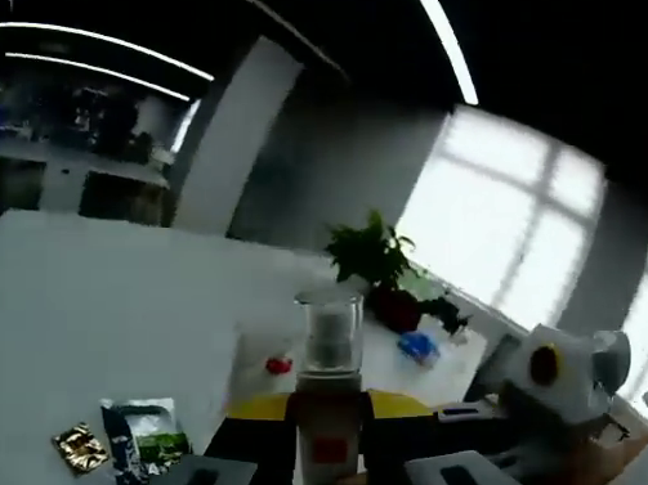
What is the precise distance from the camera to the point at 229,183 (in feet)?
9.217

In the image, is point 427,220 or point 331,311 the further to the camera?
point 427,220

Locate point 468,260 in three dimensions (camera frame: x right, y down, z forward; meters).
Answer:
(1.232, 0.124, 2.100)

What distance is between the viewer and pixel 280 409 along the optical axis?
0.089m

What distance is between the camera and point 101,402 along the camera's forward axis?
22.7 centimetres

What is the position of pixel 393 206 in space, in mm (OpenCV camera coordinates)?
(664, -354, 2551)

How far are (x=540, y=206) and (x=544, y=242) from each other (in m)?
0.308

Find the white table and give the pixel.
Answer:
[75,322]

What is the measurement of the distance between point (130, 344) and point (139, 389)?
0.108 metres

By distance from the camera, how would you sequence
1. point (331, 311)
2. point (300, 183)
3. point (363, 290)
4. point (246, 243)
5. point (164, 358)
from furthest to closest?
1. point (300, 183)
2. point (246, 243)
3. point (363, 290)
4. point (164, 358)
5. point (331, 311)

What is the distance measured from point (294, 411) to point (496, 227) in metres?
2.405

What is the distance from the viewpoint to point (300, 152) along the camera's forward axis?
3272 mm

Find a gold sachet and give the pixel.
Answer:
(76,448)

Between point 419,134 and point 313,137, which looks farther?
point 313,137

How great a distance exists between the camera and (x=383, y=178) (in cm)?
264.3

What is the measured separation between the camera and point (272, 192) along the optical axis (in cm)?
343.4

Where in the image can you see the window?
(513, 224)

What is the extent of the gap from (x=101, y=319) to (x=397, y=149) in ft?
8.970

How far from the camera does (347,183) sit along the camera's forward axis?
2.863m

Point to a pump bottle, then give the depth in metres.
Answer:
(326, 398), 0.096 metres

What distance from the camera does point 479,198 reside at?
2096 millimetres
